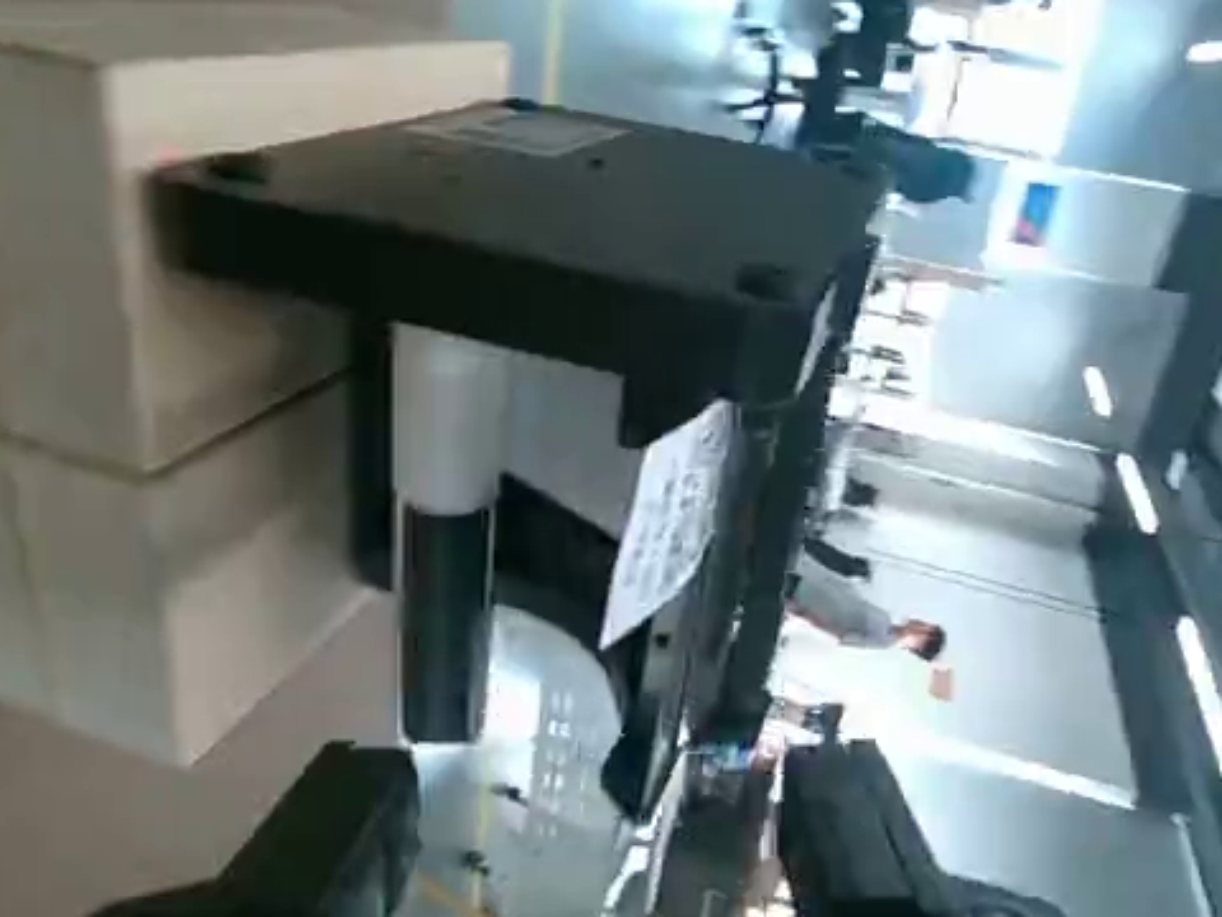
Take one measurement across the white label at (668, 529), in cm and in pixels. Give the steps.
Real size ≈ 4.9 cm
Endpoints: (643, 620), (700, 413)
Size in the image = √((700 - 643)² + (620 - 413)²) = 215 px
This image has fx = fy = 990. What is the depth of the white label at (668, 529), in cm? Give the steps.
Distance = focal length × real size / size in the image = 990 × 4.9 / 215 = 22.6 cm
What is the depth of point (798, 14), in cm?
457.2
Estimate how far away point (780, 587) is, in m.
0.296
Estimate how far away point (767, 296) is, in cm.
20.0
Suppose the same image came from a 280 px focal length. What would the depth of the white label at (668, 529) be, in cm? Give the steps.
Distance = focal length × real size / size in the image = 280 × 4.9 / 215 = 6.4 cm
